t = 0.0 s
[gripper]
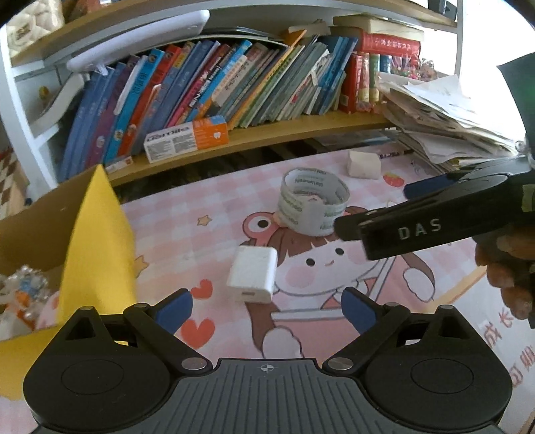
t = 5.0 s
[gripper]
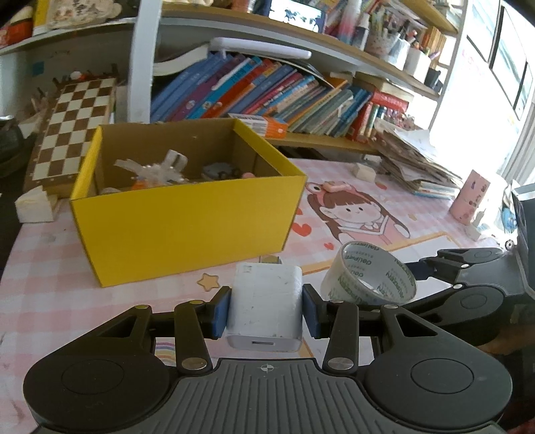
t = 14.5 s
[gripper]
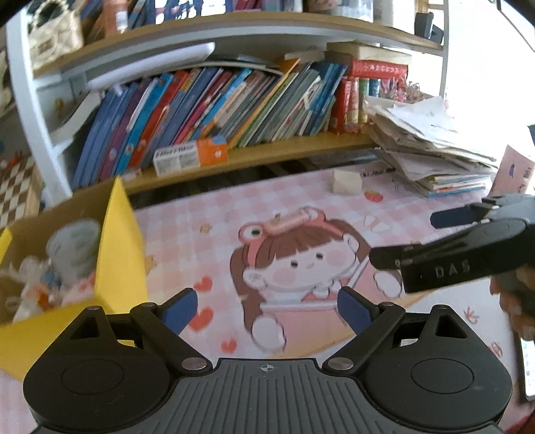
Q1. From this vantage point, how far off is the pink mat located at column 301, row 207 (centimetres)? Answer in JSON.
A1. {"estimate_cm": 41.5}

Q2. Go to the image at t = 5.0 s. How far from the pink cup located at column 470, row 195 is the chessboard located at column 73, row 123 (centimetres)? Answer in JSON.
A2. {"estimate_cm": 98.5}

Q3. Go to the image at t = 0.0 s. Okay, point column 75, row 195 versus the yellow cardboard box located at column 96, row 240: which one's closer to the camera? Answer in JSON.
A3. {"estimate": "yellow cardboard box located at column 96, row 240"}

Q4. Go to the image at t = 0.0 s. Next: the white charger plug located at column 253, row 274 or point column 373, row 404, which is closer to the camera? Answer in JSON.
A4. {"estimate": "point column 373, row 404"}

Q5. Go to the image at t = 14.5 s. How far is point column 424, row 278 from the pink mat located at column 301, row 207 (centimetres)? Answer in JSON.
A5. {"estimate_cm": 30.5}

